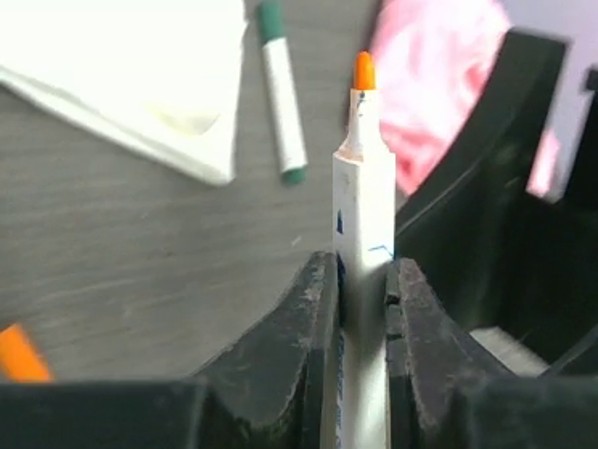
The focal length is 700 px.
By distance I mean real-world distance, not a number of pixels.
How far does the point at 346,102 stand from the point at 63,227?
0.224 m

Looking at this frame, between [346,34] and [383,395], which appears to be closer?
[383,395]

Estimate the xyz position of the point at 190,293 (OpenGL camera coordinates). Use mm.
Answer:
(-50, -32, -337)

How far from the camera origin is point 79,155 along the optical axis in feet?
1.056

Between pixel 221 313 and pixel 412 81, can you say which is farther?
pixel 412 81

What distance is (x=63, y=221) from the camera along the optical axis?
0.307 meters

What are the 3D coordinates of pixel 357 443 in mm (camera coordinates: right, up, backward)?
(13, -47, -152)

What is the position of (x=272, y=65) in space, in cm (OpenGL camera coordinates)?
(-1.5, 9.6, -42.1)

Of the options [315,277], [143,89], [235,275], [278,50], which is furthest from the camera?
[278,50]

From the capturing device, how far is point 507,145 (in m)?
0.200

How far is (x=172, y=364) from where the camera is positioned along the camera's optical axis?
0.318 meters

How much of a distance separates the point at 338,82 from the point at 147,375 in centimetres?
24.5

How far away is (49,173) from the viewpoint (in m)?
0.310

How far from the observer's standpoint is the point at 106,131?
0.330 m

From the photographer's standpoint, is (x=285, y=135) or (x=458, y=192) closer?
(x=458, y=192)

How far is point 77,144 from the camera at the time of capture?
0.324 metres

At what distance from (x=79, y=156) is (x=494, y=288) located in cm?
19.7

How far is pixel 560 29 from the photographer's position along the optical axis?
26.52 inches

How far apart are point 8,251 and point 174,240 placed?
7.7 centimetres

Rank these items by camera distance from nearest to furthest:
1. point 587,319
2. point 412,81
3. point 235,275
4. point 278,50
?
point 587,319 < point 235,275 < point 278,50 < point 412,81

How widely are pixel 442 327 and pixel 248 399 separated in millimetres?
38

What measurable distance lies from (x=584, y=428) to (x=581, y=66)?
0.702 meters

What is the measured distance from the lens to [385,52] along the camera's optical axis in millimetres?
484
